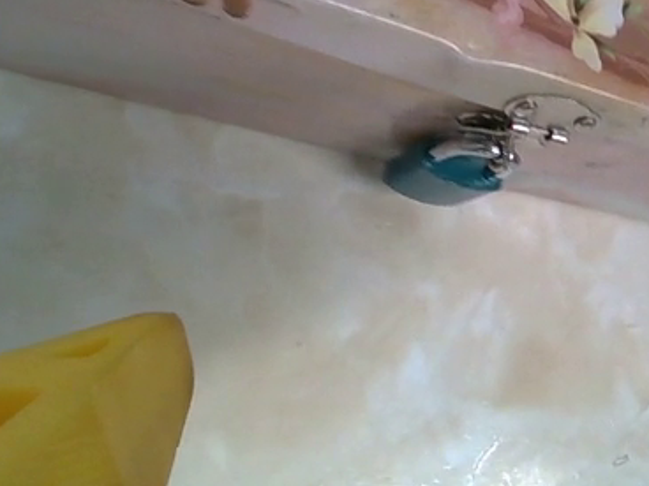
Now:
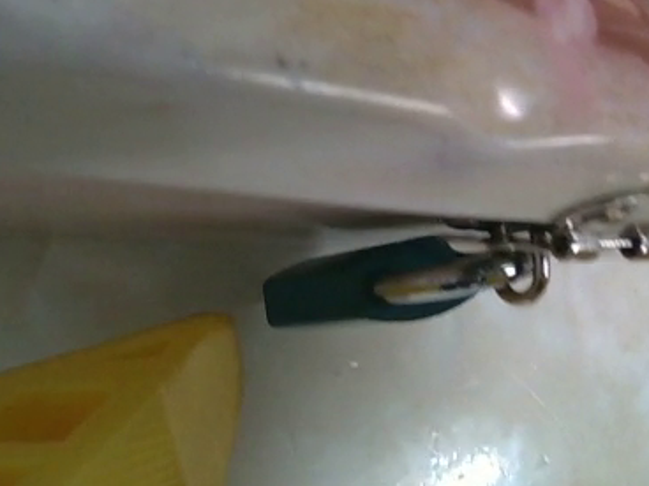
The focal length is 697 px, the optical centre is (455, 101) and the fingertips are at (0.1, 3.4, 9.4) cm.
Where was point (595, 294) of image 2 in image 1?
[562, 217]
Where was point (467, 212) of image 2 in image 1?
[462, 98]
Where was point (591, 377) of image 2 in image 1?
[553, 270]
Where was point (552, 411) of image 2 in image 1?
[521, 284]
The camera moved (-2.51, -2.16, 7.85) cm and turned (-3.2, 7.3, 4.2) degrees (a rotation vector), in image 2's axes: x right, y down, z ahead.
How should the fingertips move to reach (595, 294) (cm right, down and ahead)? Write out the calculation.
Same point in image 1: (562, 217)
Lens distortion: small
Corrected for the turn = (562, 217) rotated by (3.2, -7.3, -4.2) degrees = (479, 171)
Shift in y = 171 − 294 = -123 px
Pixels from centre = 171 − 101 = 70 px
Depth = (focal length × move down − pixels from centre × move ahead) / shift = (697 × (-2.16) − 70 × 7.85) / (-123) = (-1505.52 − 549.5) / (-123) = -2055.02 / (-123) = 16.7 cm
Right of the camera = (x − centre x) × depth / focal length = (595 − 455) × 16.7 / 697 = 3.4 cm
Down from the camera = (y − centre y) × depth / focal length = (294 − 101) × 16.7 / 697 = 4.6 cm
Offset = (right, down, depth) − fingertips = (3.4, 4.6, 16.7) − (0.1, 3.4, 9.4) = (3.3, 1.2, 7.3) cm
Between the fingers? no
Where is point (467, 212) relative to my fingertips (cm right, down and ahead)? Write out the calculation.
Same point in image 1: (462, 98)
Lens distortion: small
Corrected for the turn = (462, 98) rotated by (3.2, -7.3, -4.2) degrees = (371, 62)
Shift in y = 62 − 212 = -150 px
Pixels from centre = 62 − 101 = -39 px
Depth = (focal length × move down − pixels from centre × move ahead) / shift = (697 × (-2.16) − (-39) × 7.85) / (-150) = (-1505.52 − (-306.15)) / (-150) = -1199.37 / (-150) = 8.0 cm
Right of the camera = (x − centre x) × depth / focal length = (467 − 455) × 8.0 / 697 = 0.1 cm
Down from the camera = (y − centre y) × depth / focal length = (212 − 101) × 8.0 / 697 = 1.3 cm
Offset = (right, down, depth) − fingertips = (0.1, 1.3, 8.0) − (0.1, 3.4, 9.4) = (0.0, -2.1, -1.4) cm
Between the fingers? no
